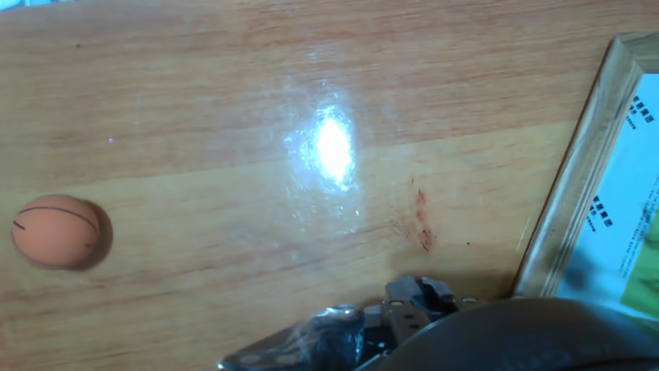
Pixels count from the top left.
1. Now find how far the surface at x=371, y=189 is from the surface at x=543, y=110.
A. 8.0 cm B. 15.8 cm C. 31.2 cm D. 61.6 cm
B
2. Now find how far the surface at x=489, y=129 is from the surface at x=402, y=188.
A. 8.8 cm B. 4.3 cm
A
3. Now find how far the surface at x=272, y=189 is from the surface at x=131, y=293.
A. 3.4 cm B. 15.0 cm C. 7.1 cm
B
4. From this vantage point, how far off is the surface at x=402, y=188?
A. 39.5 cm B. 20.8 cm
A
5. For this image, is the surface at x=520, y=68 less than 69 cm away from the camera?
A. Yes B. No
A
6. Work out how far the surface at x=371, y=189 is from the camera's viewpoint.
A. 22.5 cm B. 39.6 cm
B
